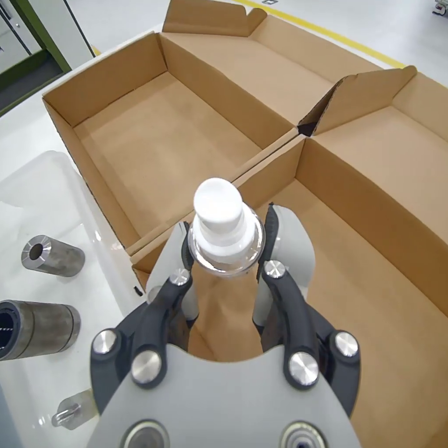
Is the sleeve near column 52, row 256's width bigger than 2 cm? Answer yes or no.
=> Yes.
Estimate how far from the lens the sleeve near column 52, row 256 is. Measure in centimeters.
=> About 21.7 cm.
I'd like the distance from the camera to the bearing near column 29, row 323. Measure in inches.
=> The depth is 6.9 in.
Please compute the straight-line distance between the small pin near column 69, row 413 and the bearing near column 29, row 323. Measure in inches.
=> The distance is about 3.3 in.
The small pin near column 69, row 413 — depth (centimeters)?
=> Around 15.7 cm.
